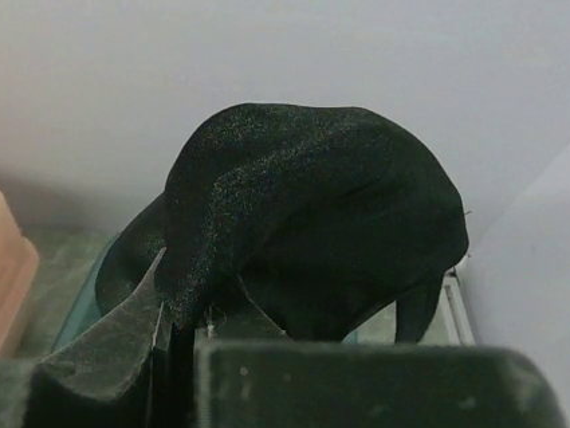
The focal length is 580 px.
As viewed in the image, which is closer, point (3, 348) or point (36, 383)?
point (36, 383)

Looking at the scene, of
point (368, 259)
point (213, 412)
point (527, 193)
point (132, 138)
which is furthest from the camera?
point (527, 193)

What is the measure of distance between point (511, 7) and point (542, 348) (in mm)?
339

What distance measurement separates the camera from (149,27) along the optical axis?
418 millimetres

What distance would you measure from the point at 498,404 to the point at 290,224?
0.304ft

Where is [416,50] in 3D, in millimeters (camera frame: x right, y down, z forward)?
(101, -128, 464)

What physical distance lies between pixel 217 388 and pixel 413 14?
0.442 metres

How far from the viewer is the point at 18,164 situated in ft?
1.765

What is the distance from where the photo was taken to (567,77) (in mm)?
506

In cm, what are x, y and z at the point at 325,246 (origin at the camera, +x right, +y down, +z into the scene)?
(0.9, 0.7, 13.5)

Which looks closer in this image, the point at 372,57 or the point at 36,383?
the point at 36,383

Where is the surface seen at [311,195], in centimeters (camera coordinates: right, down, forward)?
(0.5, -0.4, 12.1)

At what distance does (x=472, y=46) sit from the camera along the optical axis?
46.6cm

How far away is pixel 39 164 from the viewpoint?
540 mm

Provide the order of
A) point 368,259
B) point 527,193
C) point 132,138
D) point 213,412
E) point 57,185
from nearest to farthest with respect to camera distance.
point 213,412 → point 368,259 → point 132,138 → point 57,185 → point 527,193

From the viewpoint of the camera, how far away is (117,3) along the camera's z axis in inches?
15.71

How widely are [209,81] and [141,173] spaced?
0.460 ft

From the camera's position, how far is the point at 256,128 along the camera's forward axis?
118mm

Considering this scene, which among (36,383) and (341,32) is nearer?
(36,383)

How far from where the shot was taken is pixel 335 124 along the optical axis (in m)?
0.123

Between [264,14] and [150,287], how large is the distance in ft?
1.143

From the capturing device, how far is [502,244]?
675 millimetres
